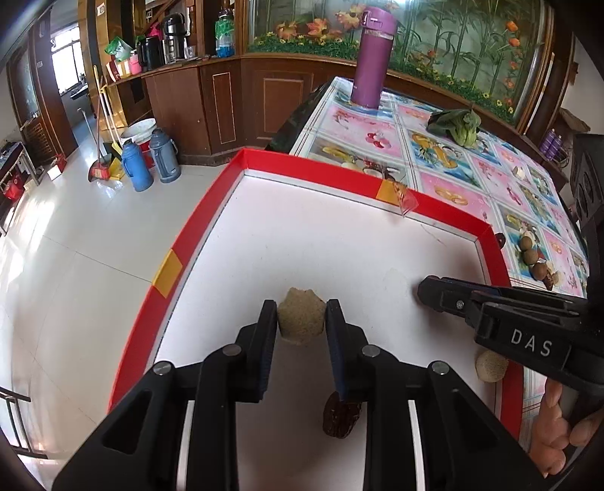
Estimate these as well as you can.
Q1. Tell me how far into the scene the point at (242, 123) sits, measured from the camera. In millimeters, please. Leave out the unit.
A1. 1305

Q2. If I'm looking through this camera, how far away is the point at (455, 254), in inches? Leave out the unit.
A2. 7.3

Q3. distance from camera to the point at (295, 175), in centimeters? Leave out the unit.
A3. 19.7

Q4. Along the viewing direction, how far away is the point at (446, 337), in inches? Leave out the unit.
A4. 5.3

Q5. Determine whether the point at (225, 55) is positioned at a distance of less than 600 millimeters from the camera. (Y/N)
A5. N

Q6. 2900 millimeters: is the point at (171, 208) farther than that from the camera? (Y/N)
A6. N

